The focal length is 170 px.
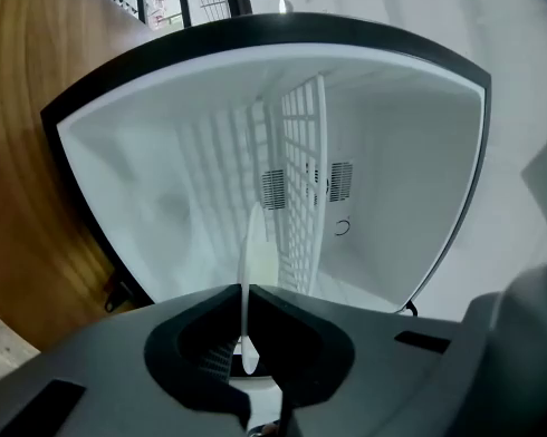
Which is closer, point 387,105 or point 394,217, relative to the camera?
point 387,105

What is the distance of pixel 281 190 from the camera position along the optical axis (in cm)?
35.7

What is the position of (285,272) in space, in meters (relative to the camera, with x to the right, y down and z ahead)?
(0.030, 0.130, 0.400)

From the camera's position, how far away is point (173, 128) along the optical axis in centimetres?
24.6

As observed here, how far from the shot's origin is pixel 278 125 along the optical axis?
28.1 cm

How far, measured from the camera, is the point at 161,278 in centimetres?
23.1

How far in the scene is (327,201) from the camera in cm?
37.5

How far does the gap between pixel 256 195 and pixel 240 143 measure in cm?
11.5

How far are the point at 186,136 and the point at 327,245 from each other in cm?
41.6

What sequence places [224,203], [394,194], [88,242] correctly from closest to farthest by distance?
[88,242] → [394,194] → [224,203]

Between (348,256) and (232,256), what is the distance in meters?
0.298

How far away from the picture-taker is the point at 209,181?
0.319 metres

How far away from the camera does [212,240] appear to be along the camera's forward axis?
0.402 metres

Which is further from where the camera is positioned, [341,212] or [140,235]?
[341,212]

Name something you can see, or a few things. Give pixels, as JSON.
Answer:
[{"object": "white plate", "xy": [250, 245]}, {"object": "wire shelf", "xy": [305, 176]}]

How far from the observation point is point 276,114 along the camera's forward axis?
0.882ft

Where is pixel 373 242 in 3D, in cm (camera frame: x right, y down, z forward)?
(23.1, 5.6, 37.3)

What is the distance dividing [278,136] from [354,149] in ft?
0.511
